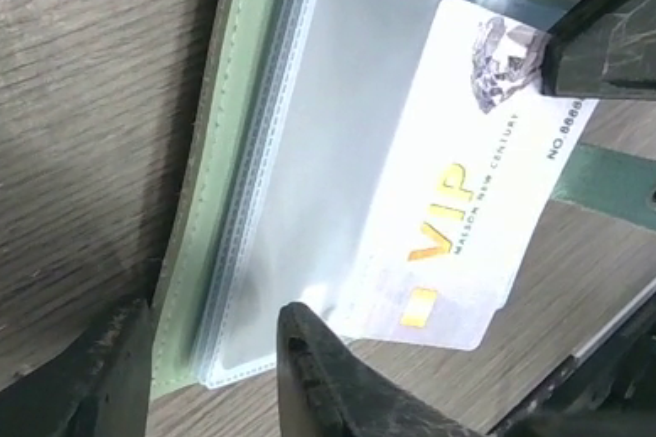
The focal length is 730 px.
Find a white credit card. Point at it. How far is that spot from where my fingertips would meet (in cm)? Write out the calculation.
Where the fingertips would meet: at (208, 310), depth ≈ 14.9 cm
White credit card: at (486, 137), depth ≈ 18.1 cm
Ahead = object depth - fingertip depth = 18.1 - 14.9 = 3.2 cm
Right of the fingertips ≈ 6.8 cm
Down from the fingertips ≈ -3.9 cm
Distance = √(ahead² + right² + down²) = √(3.2² + 6.8² + (-3.9)²) = 8.5 cm
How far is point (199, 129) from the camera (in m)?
0.14
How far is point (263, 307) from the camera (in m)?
0.16
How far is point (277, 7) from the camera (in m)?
0.14
